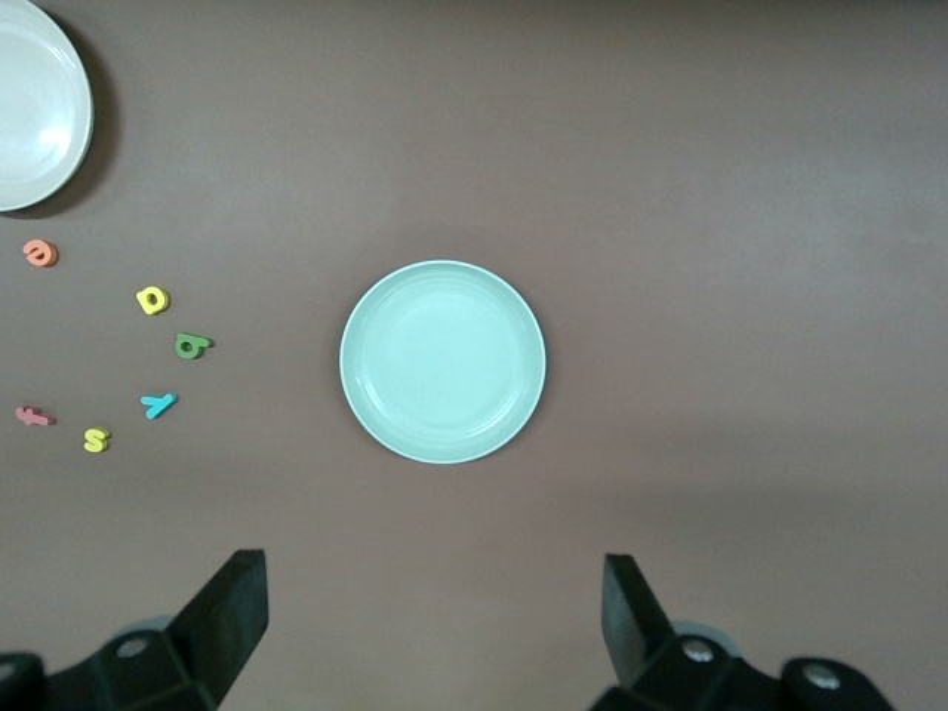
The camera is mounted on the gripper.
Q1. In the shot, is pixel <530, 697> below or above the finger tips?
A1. Below

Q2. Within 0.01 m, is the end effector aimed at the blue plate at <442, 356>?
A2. No

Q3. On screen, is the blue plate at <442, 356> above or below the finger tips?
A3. Above

